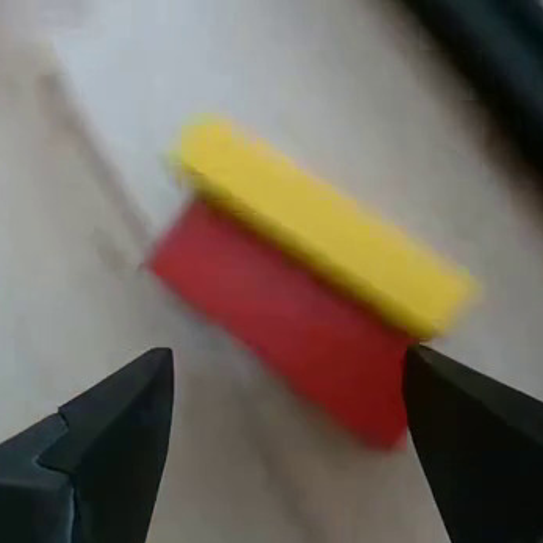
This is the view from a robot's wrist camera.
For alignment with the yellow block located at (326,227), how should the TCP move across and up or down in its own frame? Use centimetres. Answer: right 0.9, up 2.7
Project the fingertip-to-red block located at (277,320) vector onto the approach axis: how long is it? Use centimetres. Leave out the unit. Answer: 1.6
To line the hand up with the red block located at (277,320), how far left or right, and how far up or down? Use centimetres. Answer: left 0.1, up 0.5
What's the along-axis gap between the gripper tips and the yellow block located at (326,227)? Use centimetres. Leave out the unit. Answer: 1.7
